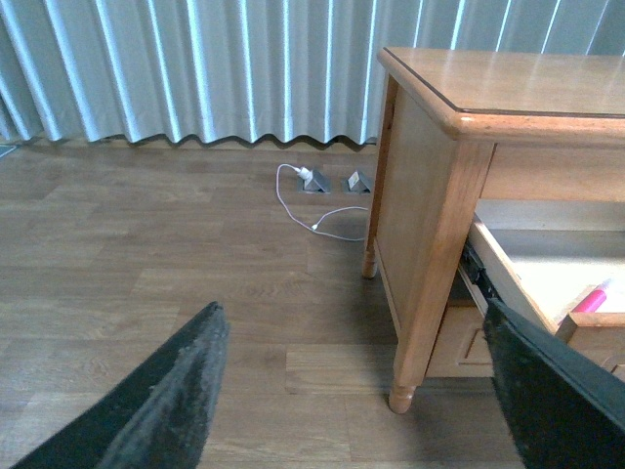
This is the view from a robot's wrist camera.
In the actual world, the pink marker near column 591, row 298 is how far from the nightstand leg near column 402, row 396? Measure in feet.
1.0 feet
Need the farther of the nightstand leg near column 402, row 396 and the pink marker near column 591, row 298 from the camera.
the nightstand leg
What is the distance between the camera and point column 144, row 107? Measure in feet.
5.2 feet
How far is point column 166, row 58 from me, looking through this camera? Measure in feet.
4.8 feet
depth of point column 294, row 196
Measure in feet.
4.4 feet
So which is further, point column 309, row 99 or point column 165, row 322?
point column 309, row 99
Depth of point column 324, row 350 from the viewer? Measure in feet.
2.6 feet
